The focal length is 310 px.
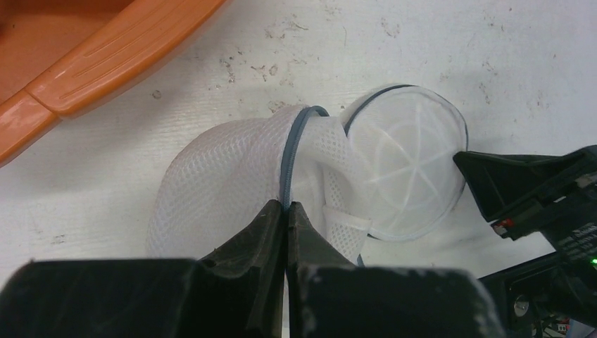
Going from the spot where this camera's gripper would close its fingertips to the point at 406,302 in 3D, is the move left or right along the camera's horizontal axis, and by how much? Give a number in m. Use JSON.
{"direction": "right", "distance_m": 0.016}

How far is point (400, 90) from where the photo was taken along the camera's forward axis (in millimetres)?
310

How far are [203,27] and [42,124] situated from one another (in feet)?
0.273

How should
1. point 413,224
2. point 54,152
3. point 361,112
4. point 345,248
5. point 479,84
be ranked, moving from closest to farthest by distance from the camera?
point 345,248
point 54,152
point 361,112
point 413,224
point 479,84

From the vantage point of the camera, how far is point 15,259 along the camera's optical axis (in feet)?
0.687

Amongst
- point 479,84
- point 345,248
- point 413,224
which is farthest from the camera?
point 479,84

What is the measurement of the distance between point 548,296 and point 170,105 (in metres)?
0.536

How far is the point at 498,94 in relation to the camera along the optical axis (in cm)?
38.2

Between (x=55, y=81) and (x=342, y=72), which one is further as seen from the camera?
(x=342, y=72)

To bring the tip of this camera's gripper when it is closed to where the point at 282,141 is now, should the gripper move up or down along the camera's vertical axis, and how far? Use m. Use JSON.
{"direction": "up", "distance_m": 0.032}

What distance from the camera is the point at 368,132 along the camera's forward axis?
292mm

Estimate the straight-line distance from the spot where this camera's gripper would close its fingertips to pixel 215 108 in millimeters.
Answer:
142

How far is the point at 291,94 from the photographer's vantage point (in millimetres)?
279

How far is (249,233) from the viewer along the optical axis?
99 millimetres

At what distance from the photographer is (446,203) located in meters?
0.346

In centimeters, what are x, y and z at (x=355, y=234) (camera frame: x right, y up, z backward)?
(3.6, -3.8, -18.7)

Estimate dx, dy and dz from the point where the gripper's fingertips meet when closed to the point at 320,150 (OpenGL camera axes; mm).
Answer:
(18, 29, -18)

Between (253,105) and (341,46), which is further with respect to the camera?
(341,46)

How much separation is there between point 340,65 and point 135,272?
0.964 feet

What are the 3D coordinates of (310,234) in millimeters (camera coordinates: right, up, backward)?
(4, -20, -98)

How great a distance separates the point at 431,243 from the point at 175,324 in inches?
14.46

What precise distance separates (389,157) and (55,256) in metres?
0.288

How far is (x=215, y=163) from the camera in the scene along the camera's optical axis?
0.566 feet

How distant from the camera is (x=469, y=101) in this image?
1.192 ft

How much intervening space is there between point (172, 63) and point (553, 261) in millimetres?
546

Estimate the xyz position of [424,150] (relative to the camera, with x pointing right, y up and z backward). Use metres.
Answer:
(0.133, 0.023, -0.317)
